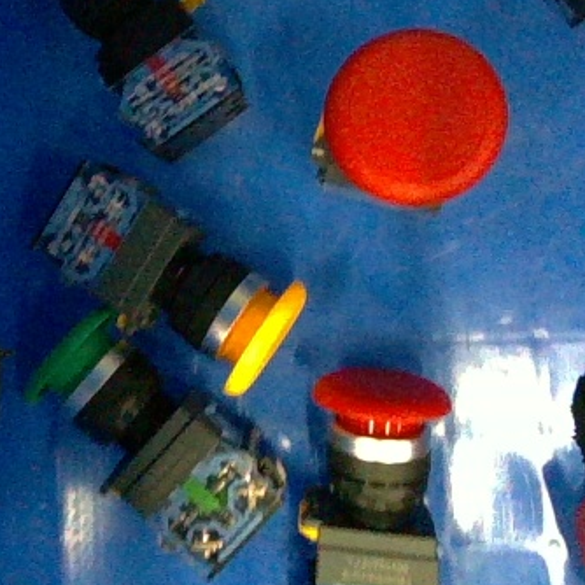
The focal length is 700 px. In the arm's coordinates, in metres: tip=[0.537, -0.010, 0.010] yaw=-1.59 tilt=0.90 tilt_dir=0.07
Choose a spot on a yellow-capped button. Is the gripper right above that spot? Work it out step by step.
Yellow-capped button: pixel (265, 337)
Where the gripper would land: (287, 426)
Error right in the picture ≈ -0.005 m
Error up in the picture ≈ 0.021 m
Picture right, in the arm's axes = (cos(yaw), sin(yaw)) = (cos(-1.59), sin(-1.59)) = (-0.019, -1.000)
Picture up, in the arm's axes = (-sin(yaw), cos(yaw)) = (1.000, -0.019)
Move = error right × picture right + error up × picture up = -0.005 × (-0.019, -1.000) + 0.021 × (1.000, -0.019) = (0.021, 0.005) m
New position = tip + move = (0.537, -0.010) + (0.021, 0.005) = (0.558, -0.005) m
Distance to move = √(0.021² + 0.005²) = 0.022 m
Lined up (within 0.02 m)? 0.022 ≥ 0.02, so no
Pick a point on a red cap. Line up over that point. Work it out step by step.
Red cap: pixel (414, 119)
Where the gripper would land: (287, 426)
Error right in the picture ≈ 0.027 m
Error up in the picture ≈ 0.053 m
Picture right, in the arm's axes = (cos(yaw), sin(yaw)) = (cos(-1.59), sin(-1.59)) = (-0.019, -1.000)
Picture up, in the arm's axes = (-sin(yaw), cos(yaw)) = (1.000, -0.019)
Move = error right × picture right + error up × picture up = 0.027 × (-0.019, -1.000) + 0.053 × (1.000, -0.019) = (0.052, -0.028) m
New position = tip + move = (0.537, -0.010) + (0.052, -0.028) = (0.589, -0.038) m
Distance to move = √(0.052² + (-0.028)²) = 0.059 m
Lined up to begin with (within 0.02 m)? 0.059 ≥ 0.02, so no
